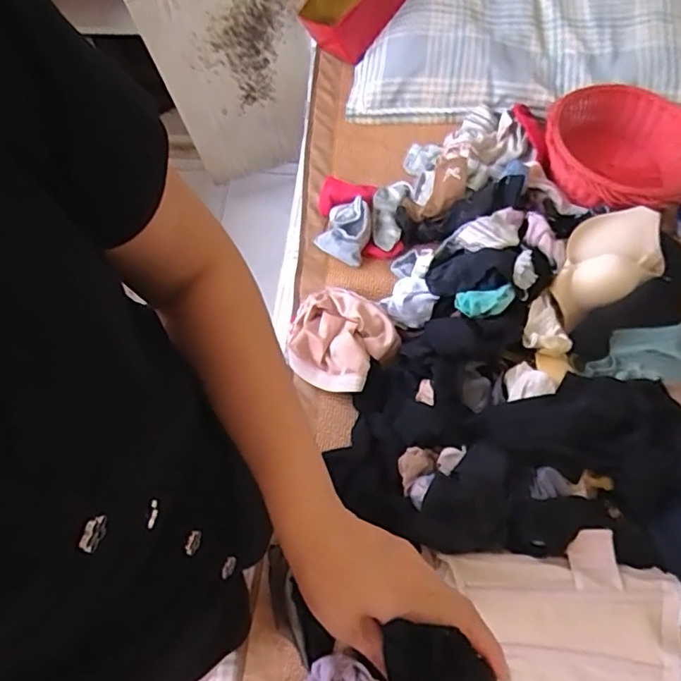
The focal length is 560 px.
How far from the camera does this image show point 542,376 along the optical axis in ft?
2.55

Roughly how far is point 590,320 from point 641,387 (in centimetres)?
15.5

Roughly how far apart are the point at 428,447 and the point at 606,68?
83.4 cm

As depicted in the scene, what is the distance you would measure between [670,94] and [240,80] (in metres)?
0.89

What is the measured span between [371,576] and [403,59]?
1061 millimetres

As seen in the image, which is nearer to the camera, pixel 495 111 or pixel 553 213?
pixel 553 213

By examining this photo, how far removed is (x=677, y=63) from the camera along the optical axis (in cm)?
106.9

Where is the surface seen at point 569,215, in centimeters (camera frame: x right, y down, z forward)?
(40.8, -22.3, 99.7)

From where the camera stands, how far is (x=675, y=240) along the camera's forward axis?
3.217 ft

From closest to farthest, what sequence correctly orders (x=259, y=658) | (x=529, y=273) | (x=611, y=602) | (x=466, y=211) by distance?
(x=611, y=602)
(x=259, y=658)
(x=529, y=273)
(x=466, y=211)

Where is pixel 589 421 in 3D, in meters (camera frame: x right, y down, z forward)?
(0.334, 0.109, 0.754)

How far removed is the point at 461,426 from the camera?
2.570 feet

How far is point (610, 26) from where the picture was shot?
1095mm

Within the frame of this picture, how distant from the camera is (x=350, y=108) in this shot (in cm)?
112.4

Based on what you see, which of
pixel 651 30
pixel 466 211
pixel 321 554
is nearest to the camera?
pixel 321 554

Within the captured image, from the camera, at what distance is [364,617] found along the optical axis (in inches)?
13.62

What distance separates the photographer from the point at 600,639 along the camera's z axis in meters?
0.64

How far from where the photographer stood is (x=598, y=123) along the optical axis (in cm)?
110.5

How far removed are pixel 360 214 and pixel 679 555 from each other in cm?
68.3

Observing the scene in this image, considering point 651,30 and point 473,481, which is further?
point 651,30

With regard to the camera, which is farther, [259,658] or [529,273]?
[529,273]

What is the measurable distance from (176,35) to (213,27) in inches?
3.12

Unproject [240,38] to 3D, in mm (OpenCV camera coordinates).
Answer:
(-215, -647, 1199)
